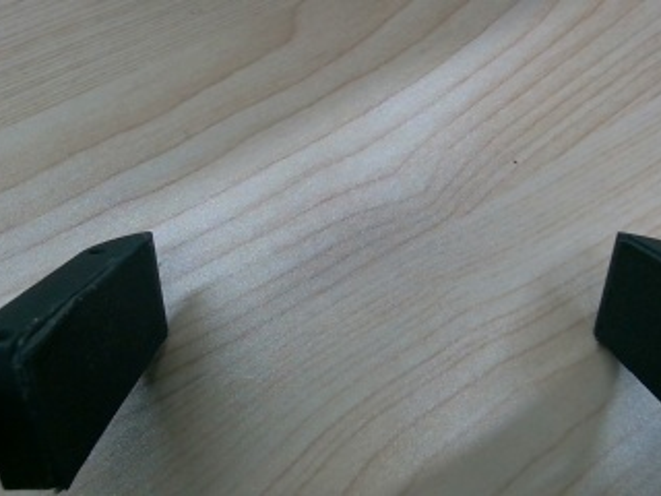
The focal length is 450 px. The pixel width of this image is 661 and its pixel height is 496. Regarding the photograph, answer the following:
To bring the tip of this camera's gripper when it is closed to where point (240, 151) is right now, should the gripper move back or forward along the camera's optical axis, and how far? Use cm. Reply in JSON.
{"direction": "forward", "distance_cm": 3.7}

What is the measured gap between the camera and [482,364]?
4.69 inches

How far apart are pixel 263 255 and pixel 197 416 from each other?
47 mm

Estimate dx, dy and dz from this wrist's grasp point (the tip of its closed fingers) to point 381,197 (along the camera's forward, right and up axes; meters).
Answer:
(0.029, 0.003, 0.018)

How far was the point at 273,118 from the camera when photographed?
154 millimetres

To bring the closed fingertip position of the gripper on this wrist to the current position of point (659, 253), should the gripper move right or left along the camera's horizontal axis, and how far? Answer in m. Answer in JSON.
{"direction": "right", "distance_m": 0.047}

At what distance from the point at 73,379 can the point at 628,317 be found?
0.100 metres

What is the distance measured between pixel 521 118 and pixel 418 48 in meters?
0.047

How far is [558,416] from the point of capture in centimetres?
11.3

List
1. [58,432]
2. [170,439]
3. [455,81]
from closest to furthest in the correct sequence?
[58,432] < [170,439] < [455,81]

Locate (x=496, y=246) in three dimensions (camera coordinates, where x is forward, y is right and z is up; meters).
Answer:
(0.133, 0.050, 0.000)

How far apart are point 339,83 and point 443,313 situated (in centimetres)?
8.9

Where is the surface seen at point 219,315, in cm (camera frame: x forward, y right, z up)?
(12.6, -3.1, -1.9)

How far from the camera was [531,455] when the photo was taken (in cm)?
11.0

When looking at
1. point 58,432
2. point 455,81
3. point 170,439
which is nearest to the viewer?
point 58,432

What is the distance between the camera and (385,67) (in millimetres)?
163

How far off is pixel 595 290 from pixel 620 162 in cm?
4.8

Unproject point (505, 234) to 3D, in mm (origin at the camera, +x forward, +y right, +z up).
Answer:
(135, 53, 4)

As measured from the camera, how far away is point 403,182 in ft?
0.468

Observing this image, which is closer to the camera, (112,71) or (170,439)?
(170,439)

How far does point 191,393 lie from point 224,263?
37 millimetres

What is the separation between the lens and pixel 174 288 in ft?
0.426

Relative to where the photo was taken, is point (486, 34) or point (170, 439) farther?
point (486, 34)

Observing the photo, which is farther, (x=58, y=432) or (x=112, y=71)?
(x=112, y=71)

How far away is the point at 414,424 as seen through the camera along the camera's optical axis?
4.47 inches

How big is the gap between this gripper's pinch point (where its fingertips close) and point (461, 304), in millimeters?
32

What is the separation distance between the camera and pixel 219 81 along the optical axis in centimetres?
16.1
